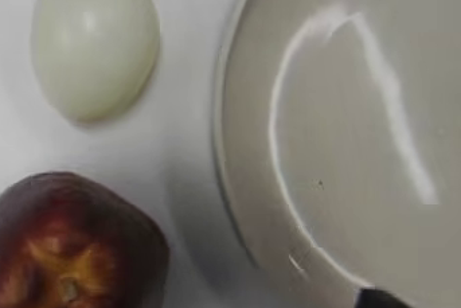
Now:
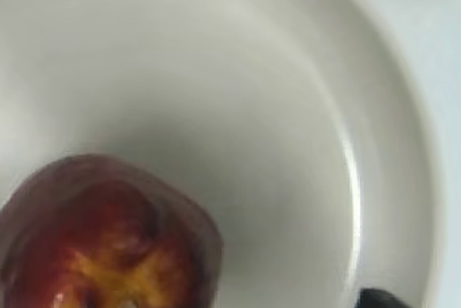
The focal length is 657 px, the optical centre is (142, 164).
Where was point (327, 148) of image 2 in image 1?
out of view
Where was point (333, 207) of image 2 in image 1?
out of view
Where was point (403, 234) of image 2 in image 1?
out of view
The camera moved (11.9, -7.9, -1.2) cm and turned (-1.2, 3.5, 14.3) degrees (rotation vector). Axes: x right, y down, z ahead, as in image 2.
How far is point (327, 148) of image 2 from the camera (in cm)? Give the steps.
In image 1: out of view, so can't triangulate
Estimated depth ≈ 27.5 cm
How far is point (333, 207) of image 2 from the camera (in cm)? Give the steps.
In image 1: out of view, so can't triangulate
Estimated depth ≈ 27.5 cm
